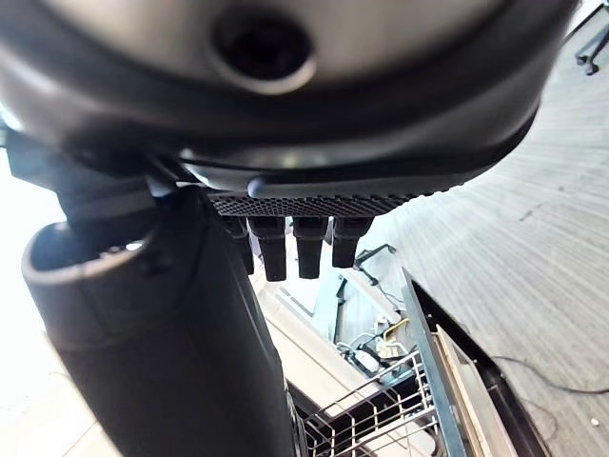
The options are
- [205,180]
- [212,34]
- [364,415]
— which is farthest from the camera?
[364,415]

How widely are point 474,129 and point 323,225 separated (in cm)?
9.7

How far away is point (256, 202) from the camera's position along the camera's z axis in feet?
0.290

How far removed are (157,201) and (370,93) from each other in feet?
0.138

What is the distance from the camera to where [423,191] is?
0.232 ft

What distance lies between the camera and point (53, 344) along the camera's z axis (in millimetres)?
46

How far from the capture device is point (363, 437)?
505 millimetres

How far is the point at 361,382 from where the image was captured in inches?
24.65

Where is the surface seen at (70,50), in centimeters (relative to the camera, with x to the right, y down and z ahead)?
(-3.2, -2.5, 3.8)

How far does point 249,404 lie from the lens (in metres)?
0.060

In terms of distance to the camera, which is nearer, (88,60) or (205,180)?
(88,60)

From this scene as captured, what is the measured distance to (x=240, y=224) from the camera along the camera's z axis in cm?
12.0

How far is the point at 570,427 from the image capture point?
62.1cm

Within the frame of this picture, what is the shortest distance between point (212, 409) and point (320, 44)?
63 millimetres

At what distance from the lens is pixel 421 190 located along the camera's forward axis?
7.0 centimetres

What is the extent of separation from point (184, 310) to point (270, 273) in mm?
124

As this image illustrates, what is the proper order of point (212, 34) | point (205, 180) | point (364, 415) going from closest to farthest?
point (212, 34) → point (205, 180) → point (364, 415)

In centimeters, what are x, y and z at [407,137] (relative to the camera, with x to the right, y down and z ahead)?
(1.9, -1.9, 5.3)

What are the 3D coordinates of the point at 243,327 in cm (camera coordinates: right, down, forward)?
(-1.3, 1.9, 6.2)

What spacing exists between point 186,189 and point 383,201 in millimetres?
55

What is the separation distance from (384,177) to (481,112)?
0.020m

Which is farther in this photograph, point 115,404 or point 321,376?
point 321,376

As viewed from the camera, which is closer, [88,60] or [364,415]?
[88,60]
